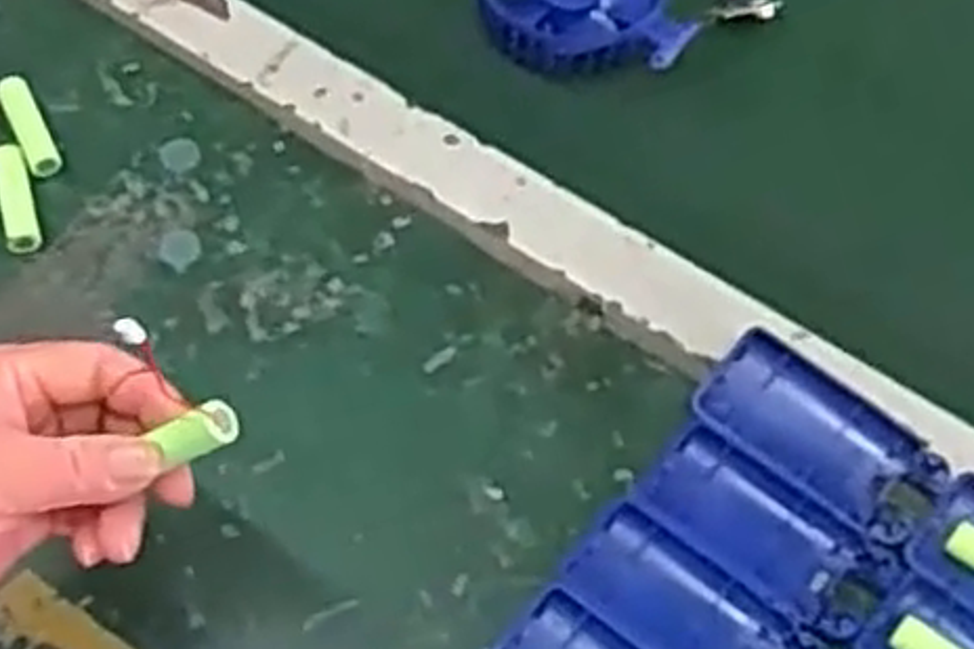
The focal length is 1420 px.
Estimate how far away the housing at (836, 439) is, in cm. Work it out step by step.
Endpoints: (716, 365), (926, 512)
True size ≈ 10.1 cm
Apparent size = √((926 − 716)² + (512 − 365)²) = 256 px
Depth = focal length × true size / apparent size = 1420 × 10.1 / 256 = 56.0 cm
